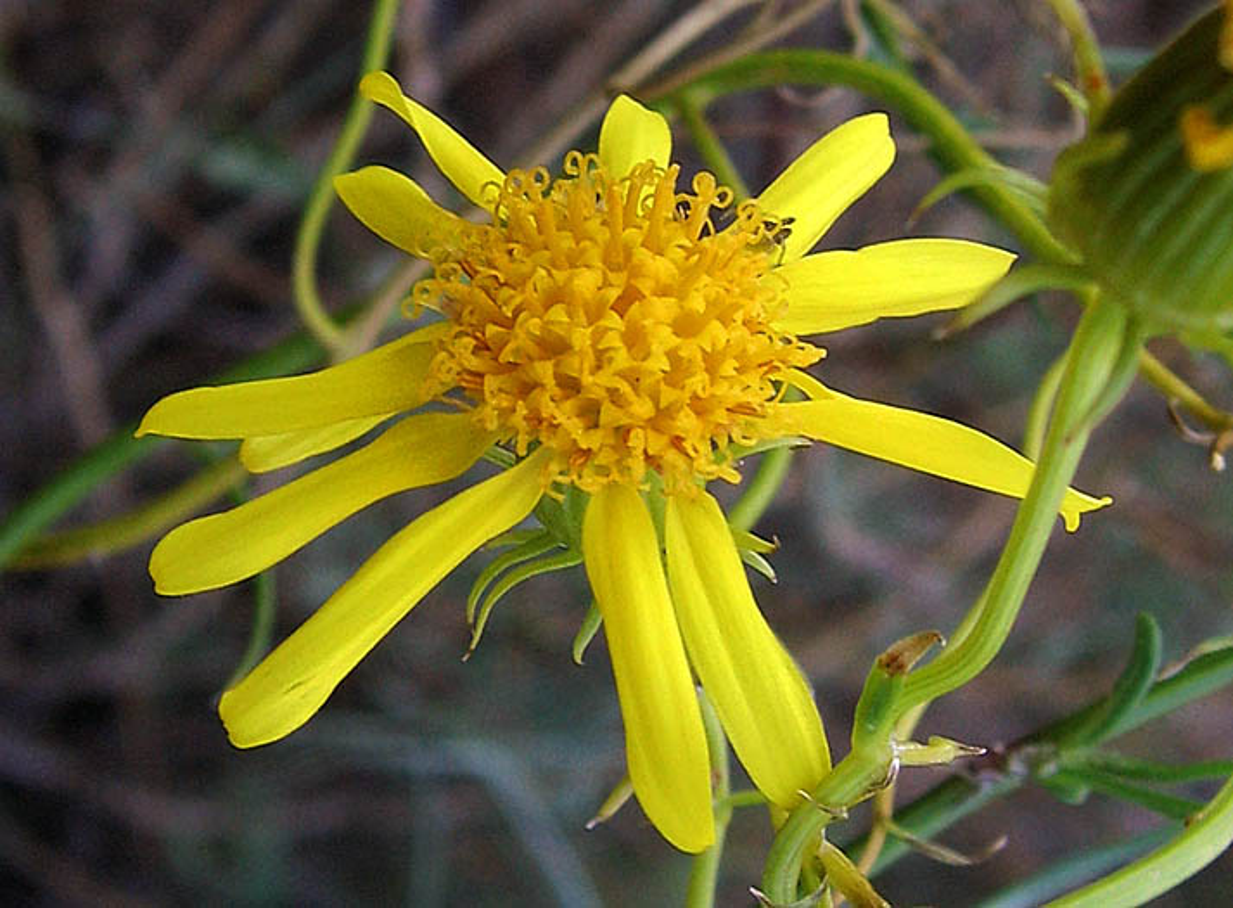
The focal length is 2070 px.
Operator: How wide should I open the fingers to get around the yellow flower located at column 595, row 412? (Unit: meters) Tell me briefly.
Robot: 0.029 metres wide.
Operator: how far away is the narrow green leaf located at column 1017, row 291 from the camera in this shot
(Unit: meters) Tell me briefly.
Robot: 0.055 metres, roughly.
